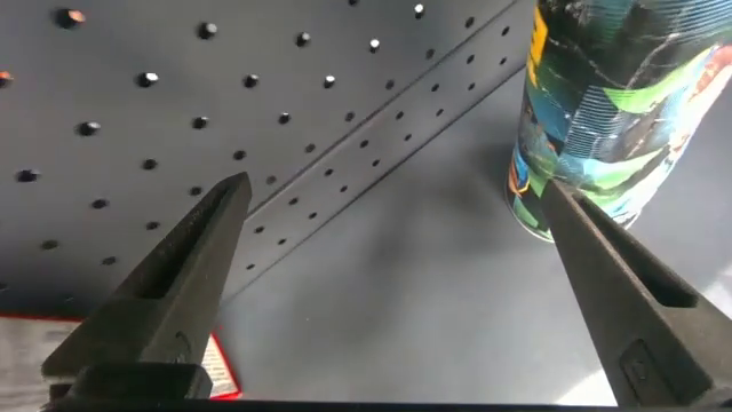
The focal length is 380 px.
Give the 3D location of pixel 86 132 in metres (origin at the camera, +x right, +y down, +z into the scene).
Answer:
(-0.082, -0.021, 0.109)

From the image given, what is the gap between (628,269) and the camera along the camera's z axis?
8.7 cm

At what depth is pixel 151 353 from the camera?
7.1cm

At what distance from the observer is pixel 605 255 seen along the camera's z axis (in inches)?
3.67

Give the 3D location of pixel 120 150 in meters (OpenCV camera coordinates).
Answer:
(-0.078, -0.017, 0.119)

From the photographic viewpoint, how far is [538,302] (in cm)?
19.9

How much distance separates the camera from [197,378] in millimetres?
67

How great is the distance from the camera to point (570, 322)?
0.19 meters

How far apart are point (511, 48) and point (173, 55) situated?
17.7 cm

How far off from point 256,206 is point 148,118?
0.225 ft

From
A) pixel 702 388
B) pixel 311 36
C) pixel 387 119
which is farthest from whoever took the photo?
pixel 387 119

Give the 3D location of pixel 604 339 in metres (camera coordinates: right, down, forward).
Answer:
(0.058, 0.033, 0.093)

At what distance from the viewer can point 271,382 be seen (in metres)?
0.21

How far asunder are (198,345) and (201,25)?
86mm

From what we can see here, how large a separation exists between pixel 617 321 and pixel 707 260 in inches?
5.91

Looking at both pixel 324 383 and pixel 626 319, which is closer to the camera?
pixel 626 319

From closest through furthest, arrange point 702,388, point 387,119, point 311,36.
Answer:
point 702,388 < point 311,36 < point 387,119

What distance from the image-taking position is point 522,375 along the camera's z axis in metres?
0.19

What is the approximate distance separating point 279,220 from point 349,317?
71mm

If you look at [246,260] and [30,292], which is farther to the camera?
[246,260]

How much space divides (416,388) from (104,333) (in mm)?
162

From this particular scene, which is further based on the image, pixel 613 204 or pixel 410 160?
pixel 410 160

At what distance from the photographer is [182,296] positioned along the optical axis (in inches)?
3.21
